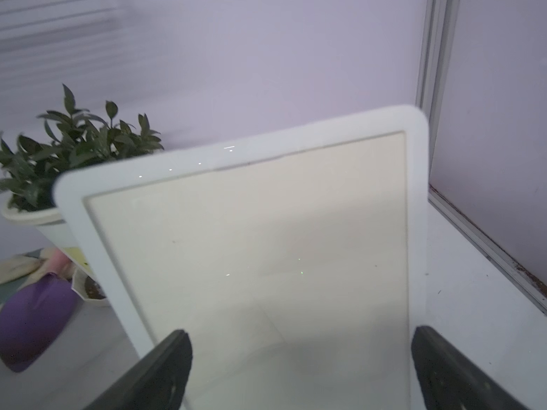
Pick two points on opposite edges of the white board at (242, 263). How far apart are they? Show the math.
True size ~ 17.7 cm
Edge pixels: (89, 263), (426, 263)
Size in the image = 426 - 89 = 337 px
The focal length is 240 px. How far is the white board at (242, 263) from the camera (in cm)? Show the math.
Distance from the camera = focal length * true size / size in the image = 240 * 17.7 / 337 = 12.6 cm
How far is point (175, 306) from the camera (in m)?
0.129
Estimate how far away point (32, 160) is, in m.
0.233
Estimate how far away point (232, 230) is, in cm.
11.9
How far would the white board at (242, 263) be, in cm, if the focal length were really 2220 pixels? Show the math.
Distance from the camera = focal length * true size / size in the image = 2220 * 17.7 / 337 = 116.6 cm
